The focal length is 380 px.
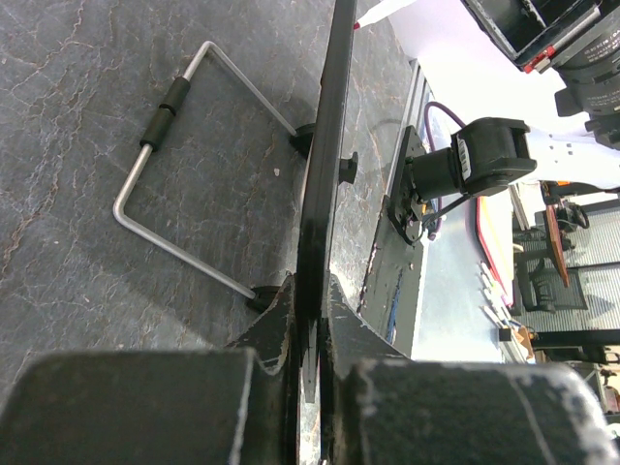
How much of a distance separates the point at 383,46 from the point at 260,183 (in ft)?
1.341

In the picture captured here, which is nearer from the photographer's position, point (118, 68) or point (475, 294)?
point (118, 68)

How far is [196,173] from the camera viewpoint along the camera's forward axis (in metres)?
0.239

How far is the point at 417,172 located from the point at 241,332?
0.355 m

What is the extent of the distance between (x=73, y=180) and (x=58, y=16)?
8.4 centimetres

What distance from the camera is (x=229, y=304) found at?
24.1 cm

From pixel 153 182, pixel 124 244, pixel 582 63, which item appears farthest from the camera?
pixel 582 63

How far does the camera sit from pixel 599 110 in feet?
1.039

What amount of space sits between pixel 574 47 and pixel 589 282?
4052mm

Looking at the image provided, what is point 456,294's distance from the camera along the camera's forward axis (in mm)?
629

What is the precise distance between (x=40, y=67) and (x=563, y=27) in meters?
0.295

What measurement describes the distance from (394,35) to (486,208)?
1.477ft

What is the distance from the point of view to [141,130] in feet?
0.702

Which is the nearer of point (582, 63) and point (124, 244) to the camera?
point (124, 244)

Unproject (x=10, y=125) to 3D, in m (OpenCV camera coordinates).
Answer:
(-0.132, -0.047, 0.162)

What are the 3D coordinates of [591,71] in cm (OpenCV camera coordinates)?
(20.3, -12.0, 27.7)

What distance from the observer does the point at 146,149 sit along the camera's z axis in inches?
8.28

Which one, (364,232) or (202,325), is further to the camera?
(364,232)

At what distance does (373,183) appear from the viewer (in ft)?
1.479

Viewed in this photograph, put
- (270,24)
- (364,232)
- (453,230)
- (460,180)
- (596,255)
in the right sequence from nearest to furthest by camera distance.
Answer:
(270,24) < (364,232) < (460,180) < (453,230) < (596,255)

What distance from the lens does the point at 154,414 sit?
1.51 inches

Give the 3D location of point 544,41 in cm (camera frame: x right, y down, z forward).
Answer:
(14.7, -12.4, 24.2)

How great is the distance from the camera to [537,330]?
395.8 cm
